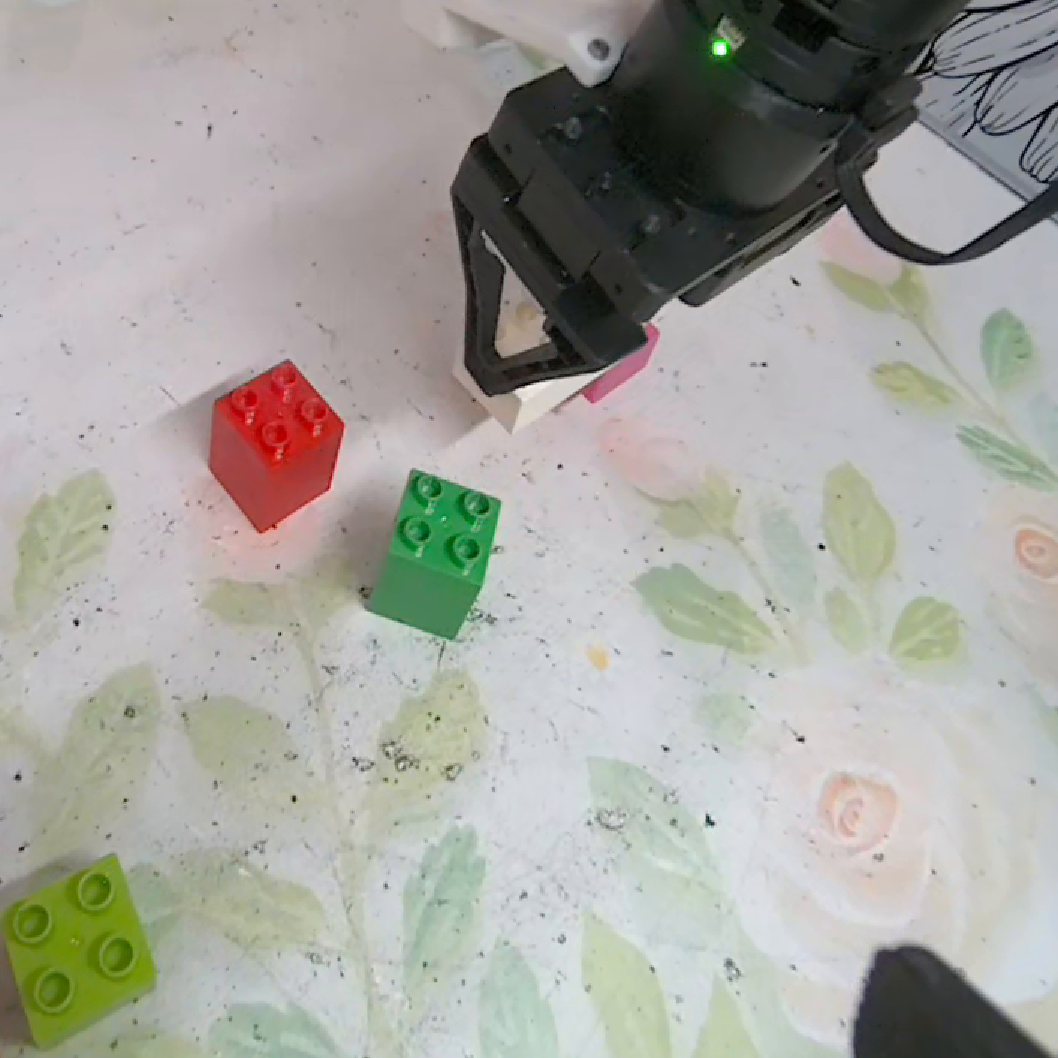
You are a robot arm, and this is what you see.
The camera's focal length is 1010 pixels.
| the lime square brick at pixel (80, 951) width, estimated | 3 cm |
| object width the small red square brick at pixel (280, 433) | 4 cm |
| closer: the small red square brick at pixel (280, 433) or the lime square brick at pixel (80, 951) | The lime square brick |
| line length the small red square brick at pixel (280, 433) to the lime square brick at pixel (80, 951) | 15 cm |
